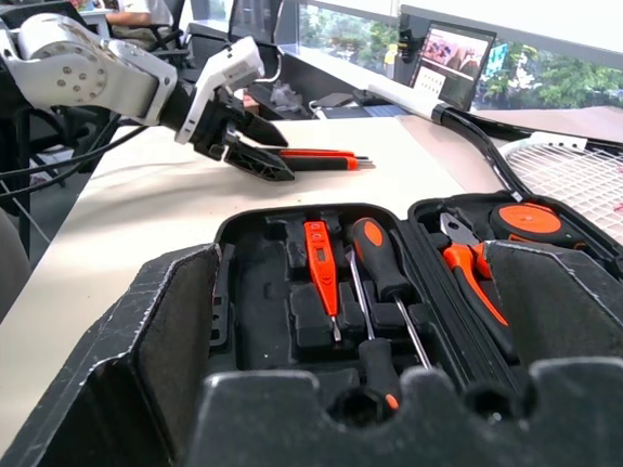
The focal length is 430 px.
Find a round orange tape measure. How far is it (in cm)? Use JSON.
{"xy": [522, 222], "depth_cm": 32.9}
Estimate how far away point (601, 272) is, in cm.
7.1
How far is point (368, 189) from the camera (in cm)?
43.9
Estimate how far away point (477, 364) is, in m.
0.220
